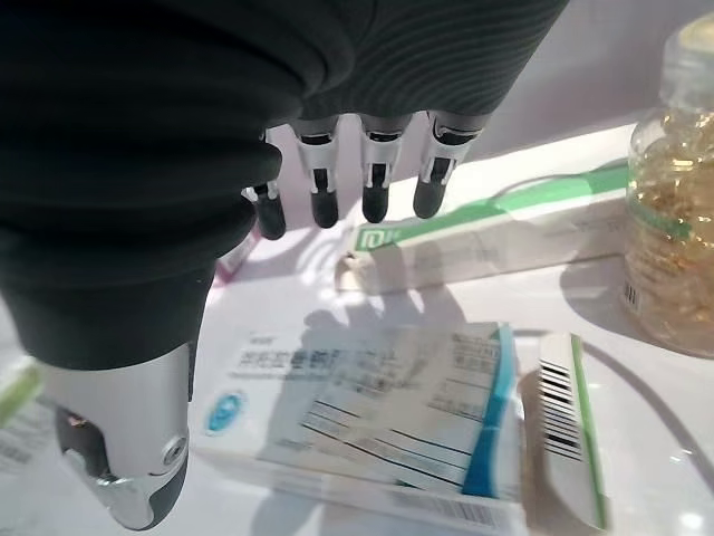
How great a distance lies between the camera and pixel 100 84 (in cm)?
4.1

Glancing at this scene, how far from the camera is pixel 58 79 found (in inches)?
1.55

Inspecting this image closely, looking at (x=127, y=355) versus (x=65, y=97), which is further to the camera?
(x=127, y=355)

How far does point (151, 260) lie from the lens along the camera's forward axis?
5.4cm

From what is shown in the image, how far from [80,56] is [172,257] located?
0.091 ft

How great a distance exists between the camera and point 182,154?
0.050 metres

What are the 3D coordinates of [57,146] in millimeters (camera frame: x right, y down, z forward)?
(-37, -16, 43)

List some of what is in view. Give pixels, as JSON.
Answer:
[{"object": "flat white medicine box", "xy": [367, 408]}]

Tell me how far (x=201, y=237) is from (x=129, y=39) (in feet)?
0.091

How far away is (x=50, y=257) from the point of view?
0.159ft

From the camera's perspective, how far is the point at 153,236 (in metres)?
0.054

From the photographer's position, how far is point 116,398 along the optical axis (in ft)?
0.208

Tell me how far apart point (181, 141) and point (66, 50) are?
15mm

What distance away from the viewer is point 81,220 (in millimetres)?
49

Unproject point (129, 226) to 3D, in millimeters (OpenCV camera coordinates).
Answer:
(-33, -7, 52)
